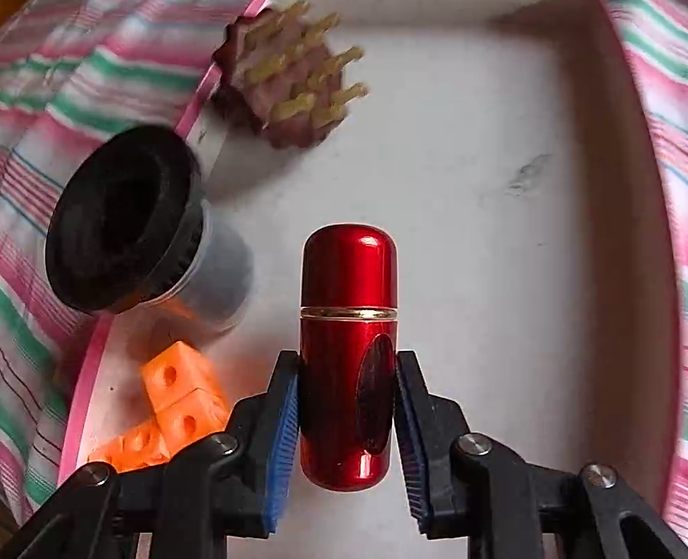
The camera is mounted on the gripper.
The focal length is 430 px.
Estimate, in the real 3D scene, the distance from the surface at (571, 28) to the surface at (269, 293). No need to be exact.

0.20 meters

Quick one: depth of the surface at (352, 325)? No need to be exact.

0.11 meters

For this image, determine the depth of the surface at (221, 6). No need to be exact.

0.26 meters

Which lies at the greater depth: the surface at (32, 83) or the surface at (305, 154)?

the surface at (32, 83)

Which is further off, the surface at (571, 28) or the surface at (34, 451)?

the surface at (571, 28)

